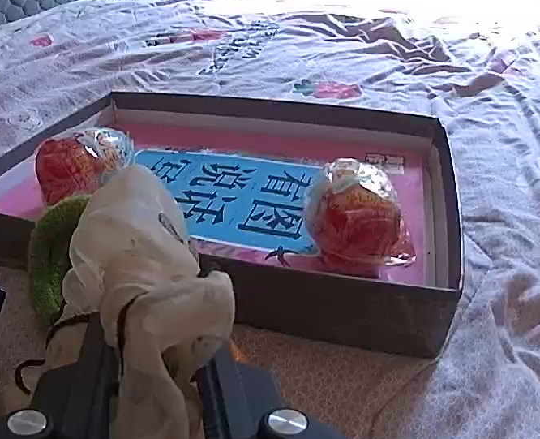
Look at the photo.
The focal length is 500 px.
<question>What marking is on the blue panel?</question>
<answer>Dark Chinese characters</answer>
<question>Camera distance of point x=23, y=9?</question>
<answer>around 0.999 m</answer>
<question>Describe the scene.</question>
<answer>A shallow, dark-sided open box sits on a pale, patterned bed cover, with two red items in clear plastic wrapping and a pink and blue printed surface inside. In front of it, a bunched cream fabric item is at the gripper's dark jaws, with something fuzzy and green beside it.</answer>
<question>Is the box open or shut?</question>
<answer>The box is open at the top.</answer>
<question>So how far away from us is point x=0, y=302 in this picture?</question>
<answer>around 0.169 m</answer>
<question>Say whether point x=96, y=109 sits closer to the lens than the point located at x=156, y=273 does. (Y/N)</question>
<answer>N</answer>
